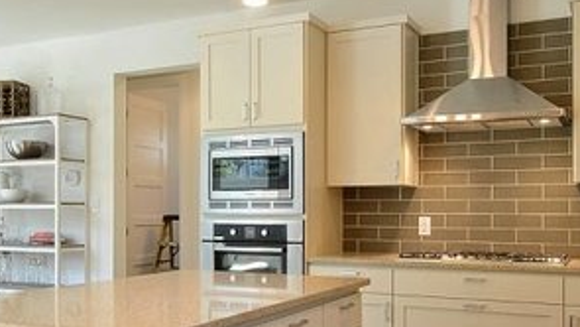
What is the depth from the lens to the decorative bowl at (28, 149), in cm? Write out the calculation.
Edge pixels: (6, 151), (49, 148)
Physical size parallel to the image plane ≈ 35.9 cm
Size in pixels = √((49 − 6)² + (151 − 148)²) = 43 px
Focal length ≈ 680 px
Distance = focal length × physical size / size in pixels = 680 × 35.9 / 43 = 567.7 cm
